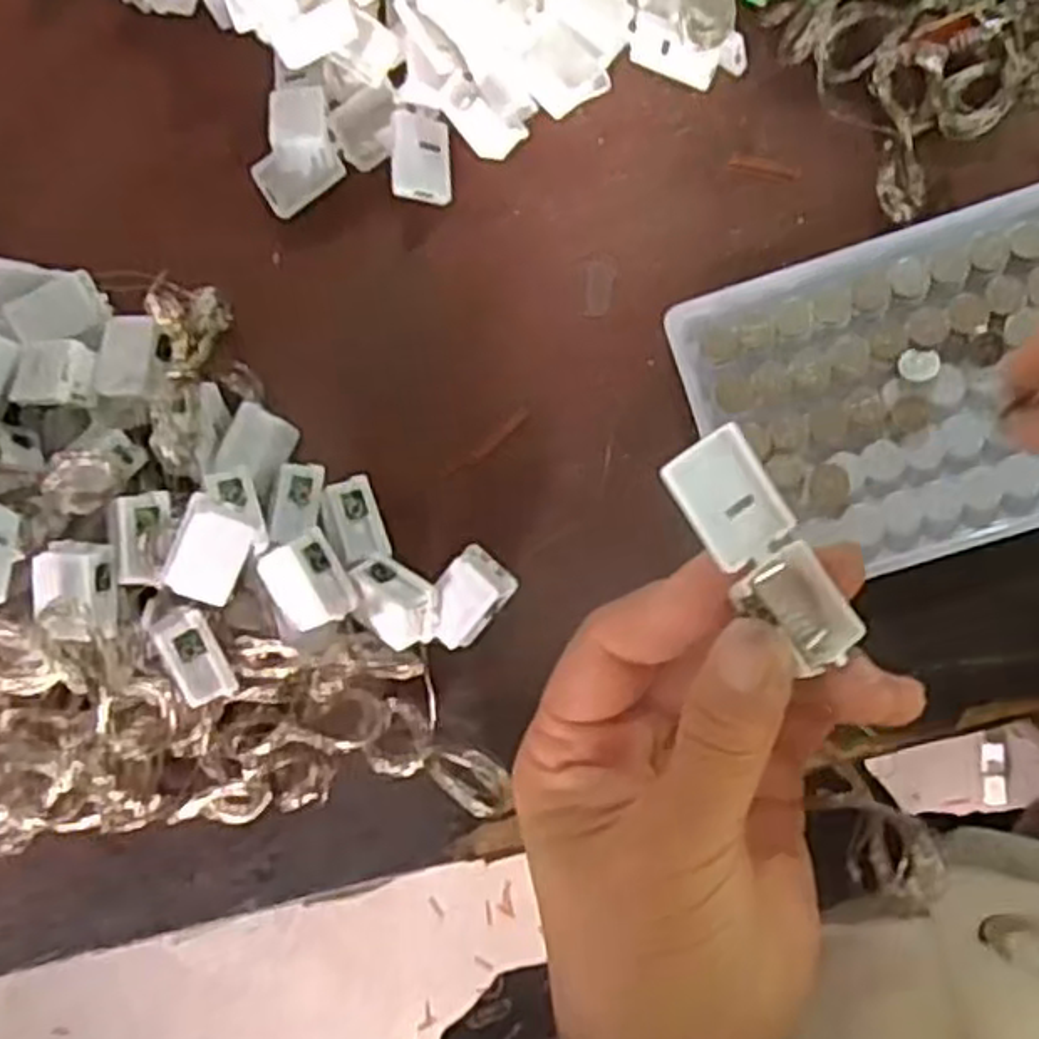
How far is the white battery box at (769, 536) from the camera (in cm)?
22.4
